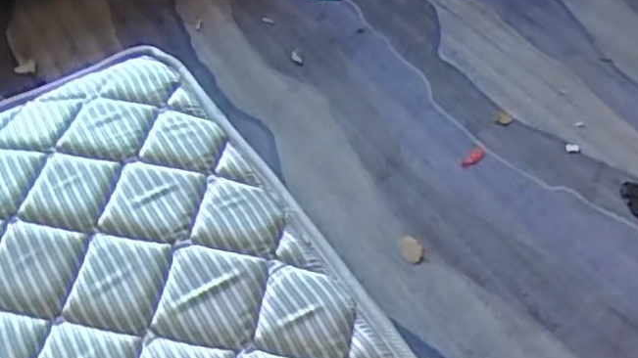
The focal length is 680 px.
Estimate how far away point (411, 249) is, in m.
1.395
